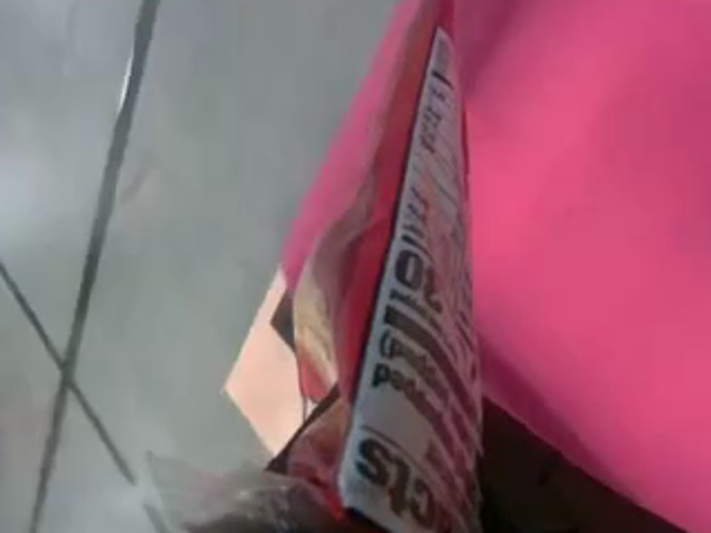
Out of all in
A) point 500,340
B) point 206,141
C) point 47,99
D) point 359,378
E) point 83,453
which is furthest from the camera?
point 83,453

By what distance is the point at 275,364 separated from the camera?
1.405ft

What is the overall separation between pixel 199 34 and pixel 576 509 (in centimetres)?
194.1

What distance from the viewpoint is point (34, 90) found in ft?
8.526

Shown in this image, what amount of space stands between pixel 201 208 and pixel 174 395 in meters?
0.718

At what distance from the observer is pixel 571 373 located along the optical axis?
0.910ft

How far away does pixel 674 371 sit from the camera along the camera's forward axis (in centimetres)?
25.2

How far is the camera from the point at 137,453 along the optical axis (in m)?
2.715

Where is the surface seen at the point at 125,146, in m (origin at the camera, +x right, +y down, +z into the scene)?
(-0.721, -0.377, 2.245)

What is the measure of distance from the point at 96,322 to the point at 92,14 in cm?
112.2

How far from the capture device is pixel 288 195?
175.0 cm

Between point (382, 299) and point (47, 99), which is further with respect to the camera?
point (47, 99)

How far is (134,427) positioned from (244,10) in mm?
1653

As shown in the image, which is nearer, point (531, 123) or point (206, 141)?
point (531, 123)

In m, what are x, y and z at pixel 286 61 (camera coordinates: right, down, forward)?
(-0.159, -0.468, 1.646)

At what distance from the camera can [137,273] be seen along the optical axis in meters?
2.394

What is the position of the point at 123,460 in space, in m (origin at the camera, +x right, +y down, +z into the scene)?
(-0.915, 0.764, 2.810)

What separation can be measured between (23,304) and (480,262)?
10.682 feet

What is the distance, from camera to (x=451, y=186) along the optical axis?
98 millimetres

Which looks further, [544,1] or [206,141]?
[206,141]

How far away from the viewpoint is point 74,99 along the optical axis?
2.394m

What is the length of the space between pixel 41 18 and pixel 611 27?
2584 mm

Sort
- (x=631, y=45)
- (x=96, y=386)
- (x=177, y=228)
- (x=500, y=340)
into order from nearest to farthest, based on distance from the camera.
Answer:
(x=631, y=45) < (x=500, y=340) < (x=177, y=228) < (x=96, y=386)
